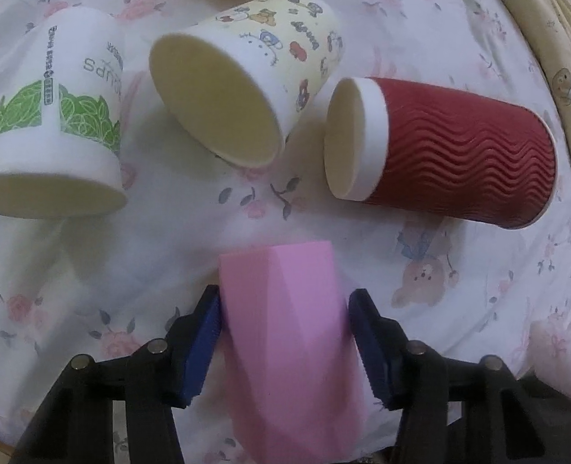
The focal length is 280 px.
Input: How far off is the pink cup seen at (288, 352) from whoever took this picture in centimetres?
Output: 9.4
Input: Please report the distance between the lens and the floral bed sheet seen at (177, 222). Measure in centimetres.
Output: 12.8
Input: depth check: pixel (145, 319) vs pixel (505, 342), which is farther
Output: pixel (505, 342)
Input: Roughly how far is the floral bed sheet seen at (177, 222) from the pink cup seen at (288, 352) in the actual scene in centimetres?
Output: 8.0
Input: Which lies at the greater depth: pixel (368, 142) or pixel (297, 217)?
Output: pixel (297, 217)
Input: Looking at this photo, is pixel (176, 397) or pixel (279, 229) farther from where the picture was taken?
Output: pixel (279, 229)
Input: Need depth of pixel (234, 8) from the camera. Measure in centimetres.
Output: 8.3
